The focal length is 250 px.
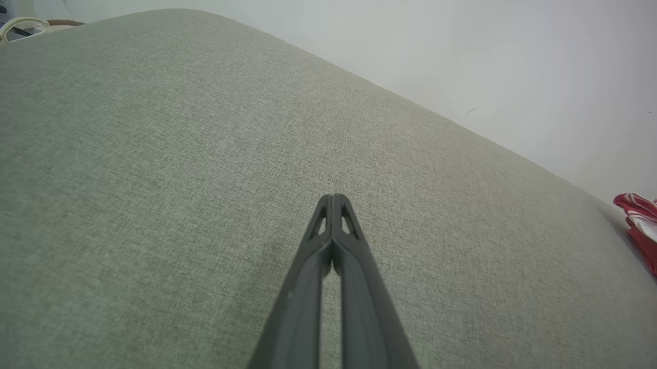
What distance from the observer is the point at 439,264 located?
0.577ft

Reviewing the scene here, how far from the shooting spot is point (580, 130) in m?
0.564

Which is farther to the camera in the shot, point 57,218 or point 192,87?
point 192,87

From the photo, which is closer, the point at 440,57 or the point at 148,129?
the point at 148,129

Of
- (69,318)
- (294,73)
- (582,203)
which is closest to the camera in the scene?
(69,318)

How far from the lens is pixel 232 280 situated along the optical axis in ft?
0.435

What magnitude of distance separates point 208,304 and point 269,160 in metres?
0.098

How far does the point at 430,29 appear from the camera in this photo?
0.484 meters

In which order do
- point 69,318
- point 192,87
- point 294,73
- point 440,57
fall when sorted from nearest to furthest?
point 69,318, point 192,87, point 294,73, point 440,57

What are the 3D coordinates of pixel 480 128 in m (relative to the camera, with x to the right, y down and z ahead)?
(0.377, -0.124, 0.599)

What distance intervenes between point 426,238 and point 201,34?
1.084 feet

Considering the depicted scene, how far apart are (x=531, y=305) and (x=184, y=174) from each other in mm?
266

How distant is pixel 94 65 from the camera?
0.193 m

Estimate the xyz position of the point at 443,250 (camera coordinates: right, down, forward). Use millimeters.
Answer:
(88, 53, 185)

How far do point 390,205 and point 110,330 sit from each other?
17.7 centimetres

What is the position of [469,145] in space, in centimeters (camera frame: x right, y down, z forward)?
(19.4, -4.5, 33.4)

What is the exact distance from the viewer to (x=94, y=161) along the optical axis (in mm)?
141

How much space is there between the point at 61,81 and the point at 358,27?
48.0 centimetres

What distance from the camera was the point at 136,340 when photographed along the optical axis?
10.9 cm

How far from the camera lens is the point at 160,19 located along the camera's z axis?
0.981ft

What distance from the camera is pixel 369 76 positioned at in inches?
21.88

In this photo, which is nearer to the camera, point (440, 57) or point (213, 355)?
point (213, 355)

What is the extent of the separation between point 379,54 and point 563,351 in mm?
534
